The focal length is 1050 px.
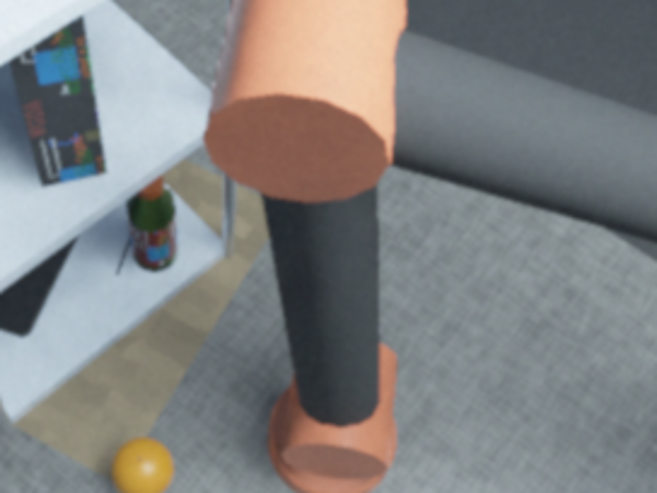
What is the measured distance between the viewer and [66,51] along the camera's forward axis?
0.772m

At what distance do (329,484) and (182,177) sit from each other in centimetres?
41.7

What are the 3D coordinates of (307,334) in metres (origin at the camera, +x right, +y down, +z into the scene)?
(-0.016, 0.067, 0.808)

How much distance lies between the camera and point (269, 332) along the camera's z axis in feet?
3.880

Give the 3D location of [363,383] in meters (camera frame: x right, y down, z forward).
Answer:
(0.029, 0.115, 0.904)

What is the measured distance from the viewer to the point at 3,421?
3.491ft

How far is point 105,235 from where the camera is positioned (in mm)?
1201

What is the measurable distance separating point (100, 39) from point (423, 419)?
1.728 ft

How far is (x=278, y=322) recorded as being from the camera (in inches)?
46.83

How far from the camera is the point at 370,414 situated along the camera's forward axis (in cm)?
98.1

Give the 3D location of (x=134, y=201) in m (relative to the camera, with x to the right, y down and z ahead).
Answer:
(-0.202, -0.046, 1.081)

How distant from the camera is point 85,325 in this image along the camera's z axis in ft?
3.760

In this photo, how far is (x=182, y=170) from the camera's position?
1.272m

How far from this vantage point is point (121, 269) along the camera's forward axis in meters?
1.183
